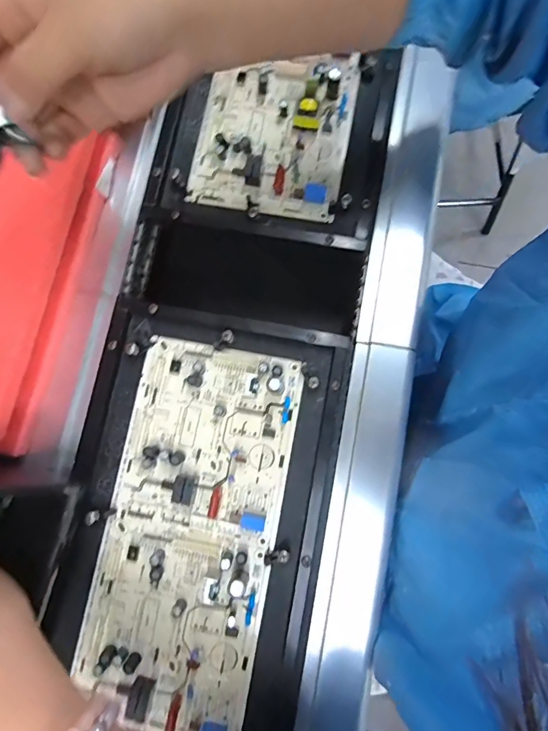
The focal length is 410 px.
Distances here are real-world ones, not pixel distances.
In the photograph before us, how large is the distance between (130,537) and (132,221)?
26.0cm

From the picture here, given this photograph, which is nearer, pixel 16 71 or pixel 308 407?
pixel 16 71

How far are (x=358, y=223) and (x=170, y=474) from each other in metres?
0.254

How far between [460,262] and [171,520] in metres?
1.077

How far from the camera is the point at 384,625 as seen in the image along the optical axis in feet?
0.948

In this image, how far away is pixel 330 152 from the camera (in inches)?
14.04

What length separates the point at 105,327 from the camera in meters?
0.339

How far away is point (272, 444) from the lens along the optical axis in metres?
0.319

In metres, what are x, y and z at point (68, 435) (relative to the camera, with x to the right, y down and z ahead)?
(-0.163, 0.055, 0.322)

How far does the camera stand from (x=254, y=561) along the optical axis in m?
0.306

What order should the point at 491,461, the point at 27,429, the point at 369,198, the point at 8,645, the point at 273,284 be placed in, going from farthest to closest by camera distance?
the point at 273,284 > the point at 369,198 > the point at 27,429 > the point at 491,461 > the point at 8,645

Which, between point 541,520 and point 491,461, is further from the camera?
point 491,461

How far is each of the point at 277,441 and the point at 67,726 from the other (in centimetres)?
19.7

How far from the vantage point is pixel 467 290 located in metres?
0.551

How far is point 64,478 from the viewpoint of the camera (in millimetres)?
314

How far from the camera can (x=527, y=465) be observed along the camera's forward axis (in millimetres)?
239

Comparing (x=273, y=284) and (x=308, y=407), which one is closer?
(x=308, y=407)

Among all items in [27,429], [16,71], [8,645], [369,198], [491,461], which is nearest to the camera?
[16,71]

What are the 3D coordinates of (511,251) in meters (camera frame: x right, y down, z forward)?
(0.633, -0.305, 1.086)

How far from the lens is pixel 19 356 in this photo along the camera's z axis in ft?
0.963

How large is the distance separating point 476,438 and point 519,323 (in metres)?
0.080

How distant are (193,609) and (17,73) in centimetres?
33.8

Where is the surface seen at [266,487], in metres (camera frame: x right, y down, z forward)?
(-0.006, 0.094, 0.314)
